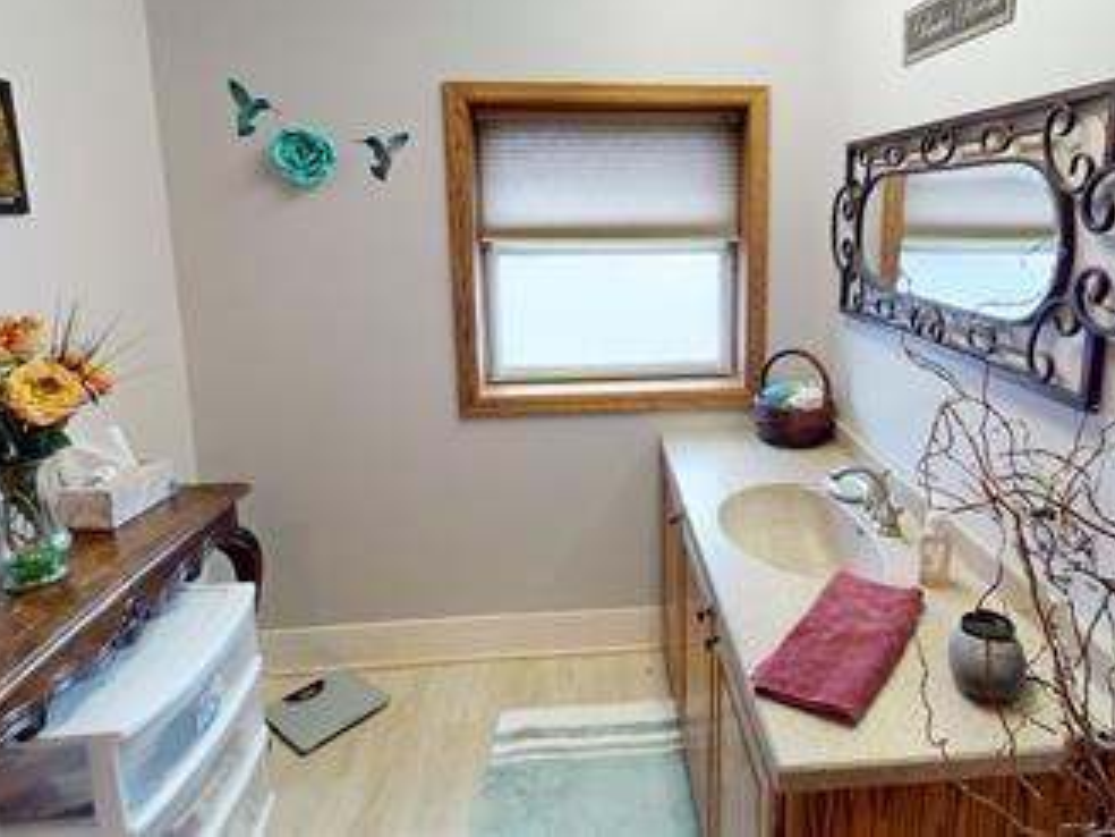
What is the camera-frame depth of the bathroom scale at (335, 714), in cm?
233.3
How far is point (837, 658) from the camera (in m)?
1.254
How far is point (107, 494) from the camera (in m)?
1.762
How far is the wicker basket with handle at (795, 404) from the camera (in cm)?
237.5
